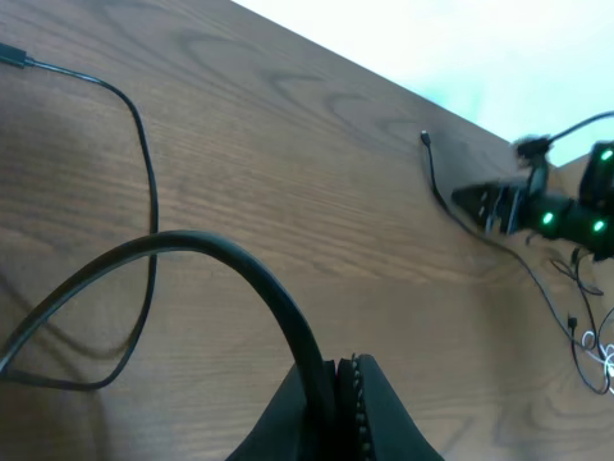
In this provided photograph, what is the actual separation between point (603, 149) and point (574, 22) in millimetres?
296

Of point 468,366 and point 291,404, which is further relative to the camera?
point 468,366

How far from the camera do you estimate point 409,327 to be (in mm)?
523

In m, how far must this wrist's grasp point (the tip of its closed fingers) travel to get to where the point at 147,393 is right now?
0.280

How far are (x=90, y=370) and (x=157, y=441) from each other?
73mm

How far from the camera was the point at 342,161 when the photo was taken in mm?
557

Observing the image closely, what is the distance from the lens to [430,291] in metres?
0.571

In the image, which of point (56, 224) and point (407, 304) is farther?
point (407, 304)

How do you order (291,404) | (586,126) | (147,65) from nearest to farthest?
1. (291,404)
2. (147,65)
3. (586,126)

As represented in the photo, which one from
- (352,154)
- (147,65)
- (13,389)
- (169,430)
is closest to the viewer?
(13,389)

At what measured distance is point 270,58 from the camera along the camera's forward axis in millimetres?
545

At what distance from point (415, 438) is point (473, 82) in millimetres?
794

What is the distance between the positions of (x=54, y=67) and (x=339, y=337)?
370 millimetres

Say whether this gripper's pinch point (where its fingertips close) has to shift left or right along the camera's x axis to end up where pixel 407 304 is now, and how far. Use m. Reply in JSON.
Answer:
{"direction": "right", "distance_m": 0.125}

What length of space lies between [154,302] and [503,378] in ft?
1.692

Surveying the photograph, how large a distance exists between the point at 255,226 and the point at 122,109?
165 millimetres

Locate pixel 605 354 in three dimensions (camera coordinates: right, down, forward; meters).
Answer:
(0.651, 0.270, 0.853)

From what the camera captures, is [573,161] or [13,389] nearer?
[13,389]

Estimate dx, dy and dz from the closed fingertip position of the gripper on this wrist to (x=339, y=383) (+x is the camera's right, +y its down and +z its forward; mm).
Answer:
(1, -3, -12)

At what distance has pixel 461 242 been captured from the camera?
66.2 centimetres

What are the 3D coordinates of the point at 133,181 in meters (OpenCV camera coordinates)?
(-0.153, -0.044, 0.380)

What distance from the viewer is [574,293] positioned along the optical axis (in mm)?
864

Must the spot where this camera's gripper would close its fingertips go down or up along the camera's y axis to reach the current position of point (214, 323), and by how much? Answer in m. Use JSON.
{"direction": "down", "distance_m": 0.049}

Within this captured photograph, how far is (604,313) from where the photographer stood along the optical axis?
92.6 cm

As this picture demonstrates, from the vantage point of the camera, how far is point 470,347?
22.83 inches

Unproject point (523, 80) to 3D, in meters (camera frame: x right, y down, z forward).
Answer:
(0.405, -0.281, 0.744)

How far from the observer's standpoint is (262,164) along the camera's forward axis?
1.558 feet
